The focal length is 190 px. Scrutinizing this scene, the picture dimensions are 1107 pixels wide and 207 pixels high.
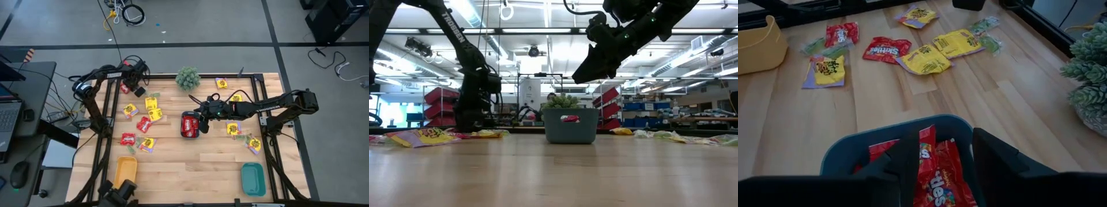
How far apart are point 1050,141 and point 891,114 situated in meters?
0.221

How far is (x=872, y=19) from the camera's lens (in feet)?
1.478

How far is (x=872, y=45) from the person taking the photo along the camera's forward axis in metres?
0.376

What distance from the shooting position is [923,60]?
338 mm

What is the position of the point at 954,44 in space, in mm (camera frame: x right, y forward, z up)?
(59, 363, 116)

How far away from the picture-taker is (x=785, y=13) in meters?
0.428

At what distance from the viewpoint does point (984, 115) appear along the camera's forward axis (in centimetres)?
27.4

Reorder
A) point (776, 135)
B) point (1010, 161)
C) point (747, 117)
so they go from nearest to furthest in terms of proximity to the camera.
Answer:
point (1010, 161) < point (776, 135) < point (747, 117)

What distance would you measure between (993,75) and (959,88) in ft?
0.217

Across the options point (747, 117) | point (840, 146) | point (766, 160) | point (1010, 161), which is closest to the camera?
point (1010, 161)

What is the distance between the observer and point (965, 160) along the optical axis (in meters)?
0.214

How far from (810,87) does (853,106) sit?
0.316 feet

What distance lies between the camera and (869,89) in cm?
31.5

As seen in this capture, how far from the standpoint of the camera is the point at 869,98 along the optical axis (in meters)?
0.304

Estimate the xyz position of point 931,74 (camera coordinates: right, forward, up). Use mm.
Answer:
(13, 330, 54)

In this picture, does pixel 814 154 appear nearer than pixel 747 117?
Yes

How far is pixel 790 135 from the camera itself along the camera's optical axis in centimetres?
27.0

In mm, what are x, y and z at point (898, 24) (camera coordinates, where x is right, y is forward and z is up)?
(-58, 429, 183)

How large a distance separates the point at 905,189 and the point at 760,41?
389 mm

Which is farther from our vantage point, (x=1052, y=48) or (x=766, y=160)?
(x=1052, y=48)

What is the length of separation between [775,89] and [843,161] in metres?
0.232

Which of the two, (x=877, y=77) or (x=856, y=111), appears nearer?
(x=856, y=111)

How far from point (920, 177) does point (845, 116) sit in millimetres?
165
